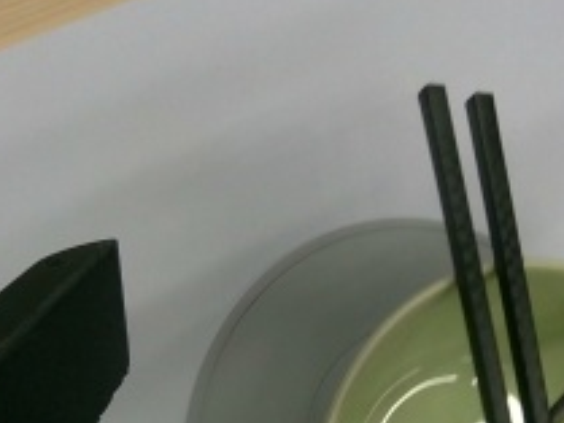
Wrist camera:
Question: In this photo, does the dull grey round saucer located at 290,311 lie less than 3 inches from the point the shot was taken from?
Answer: no

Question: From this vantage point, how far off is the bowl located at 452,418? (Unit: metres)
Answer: about 0.187 metres

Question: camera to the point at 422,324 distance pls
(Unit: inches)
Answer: about 6.2 inches

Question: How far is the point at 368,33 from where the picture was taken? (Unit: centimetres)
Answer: about 24.4 centimetres

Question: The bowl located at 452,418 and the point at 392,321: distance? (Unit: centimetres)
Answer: about 7.1 centimetres

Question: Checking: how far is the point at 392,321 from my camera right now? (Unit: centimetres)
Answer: about 13.8 centimetres

